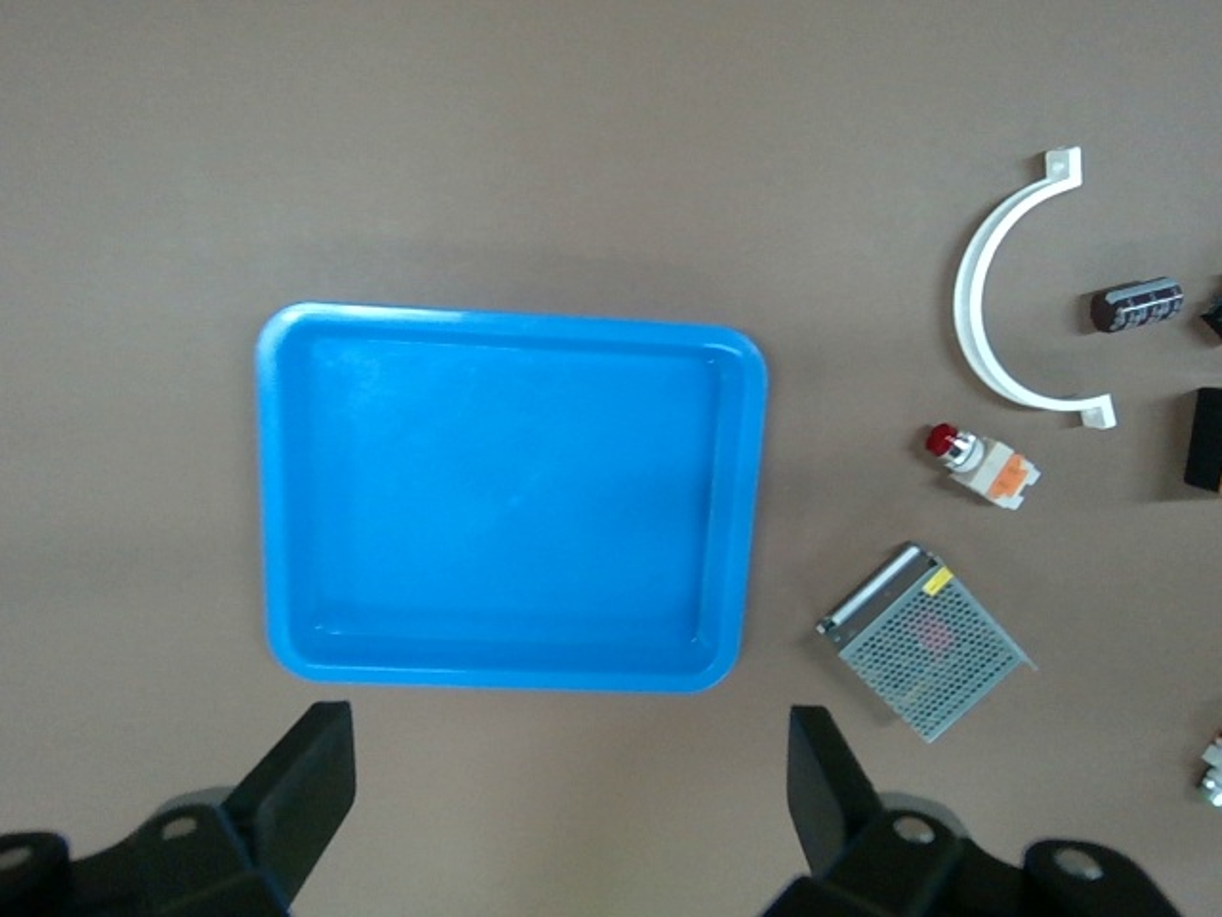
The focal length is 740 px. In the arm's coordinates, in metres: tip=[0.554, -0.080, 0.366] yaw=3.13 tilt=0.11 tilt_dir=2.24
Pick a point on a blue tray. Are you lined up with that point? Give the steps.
Blue tray: pixel (510, 497)
Where the gripper would land: (565, 463)
Offset right in the picture ≈ -0.040 m
Offset up in the picture ≈ -0.023 m
Picture right, in the arm's axes = (cos(yaw), sin(yaw)) = (cos(3.13), sin(3.13)) = (-1.000, 0.012)
Picture up, in the arm's axes = (-sin(yaw), cos(yaw)) = (-0.012, -1.000)
Move = offset right × picture right + offset up × picture up = -0.040 × (-1.000, 0.012) + (-0.023) × (-0.012, -1.000) = (0.040, 0.023) m
Goal = tip + move = (0.554, -0.080) + (0.040, 0.023) = (0.594, -0.057) m
Distance to move = √(0.040² + 0.023²) = 0.046 m
Lined up (within 0.02 m)? 0.046 ≥ 0.02, so no
